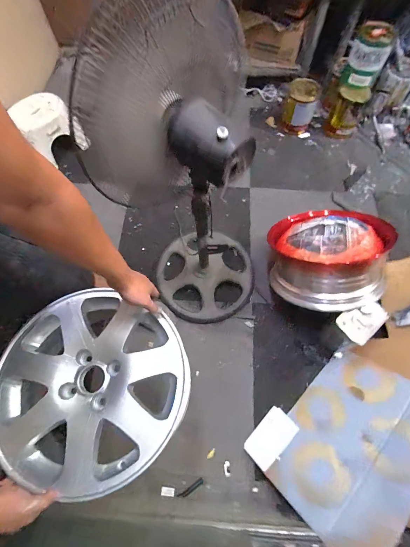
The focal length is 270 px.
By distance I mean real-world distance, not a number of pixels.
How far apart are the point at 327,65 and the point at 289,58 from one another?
348 millimetres

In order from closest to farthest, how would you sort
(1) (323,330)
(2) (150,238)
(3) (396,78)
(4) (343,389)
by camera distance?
(4) (343,389) < (1) (323,330) < (2) (150,238) < (3) (396,78)

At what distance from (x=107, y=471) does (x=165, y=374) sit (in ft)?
0.675

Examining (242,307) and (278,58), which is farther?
(278,58)

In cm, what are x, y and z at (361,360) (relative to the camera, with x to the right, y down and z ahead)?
(56.2, 31.4, 96.6)

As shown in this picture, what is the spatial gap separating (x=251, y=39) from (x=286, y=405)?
1.902 metres

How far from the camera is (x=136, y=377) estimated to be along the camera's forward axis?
0.579 metres

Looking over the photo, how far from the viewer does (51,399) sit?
1.818 ft

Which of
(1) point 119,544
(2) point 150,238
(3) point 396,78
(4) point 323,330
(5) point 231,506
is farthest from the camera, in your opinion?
(3) point 396,78

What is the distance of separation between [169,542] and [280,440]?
0.425 meters

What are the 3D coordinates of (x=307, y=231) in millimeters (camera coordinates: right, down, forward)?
(359, -148, 939)

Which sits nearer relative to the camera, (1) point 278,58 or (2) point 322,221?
(2) point 322,221

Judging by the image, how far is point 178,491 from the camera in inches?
33.83

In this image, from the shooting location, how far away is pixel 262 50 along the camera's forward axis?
59.66 inches

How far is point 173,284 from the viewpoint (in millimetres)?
1162

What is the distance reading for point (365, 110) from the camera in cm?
145.0

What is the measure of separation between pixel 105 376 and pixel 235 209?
2.788ft

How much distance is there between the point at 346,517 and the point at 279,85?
6.312 ft

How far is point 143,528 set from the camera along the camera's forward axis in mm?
670

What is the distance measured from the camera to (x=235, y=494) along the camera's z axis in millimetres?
851

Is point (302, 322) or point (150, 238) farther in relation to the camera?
point (150, 238)

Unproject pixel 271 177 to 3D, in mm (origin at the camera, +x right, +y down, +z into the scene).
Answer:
(438, -636, 1783)

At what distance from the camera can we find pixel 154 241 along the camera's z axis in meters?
1.241
